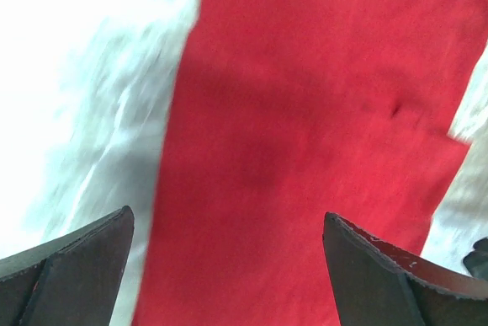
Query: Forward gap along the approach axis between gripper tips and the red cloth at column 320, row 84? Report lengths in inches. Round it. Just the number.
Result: 5
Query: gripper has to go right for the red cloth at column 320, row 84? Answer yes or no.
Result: Yes
